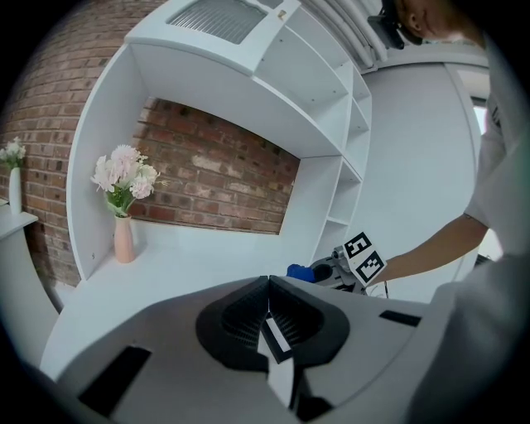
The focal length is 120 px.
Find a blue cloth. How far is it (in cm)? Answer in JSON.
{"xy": [296, 272], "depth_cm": 26.8}
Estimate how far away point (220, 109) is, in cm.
33.1
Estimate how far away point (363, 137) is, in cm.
57.2
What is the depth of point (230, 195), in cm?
56.1
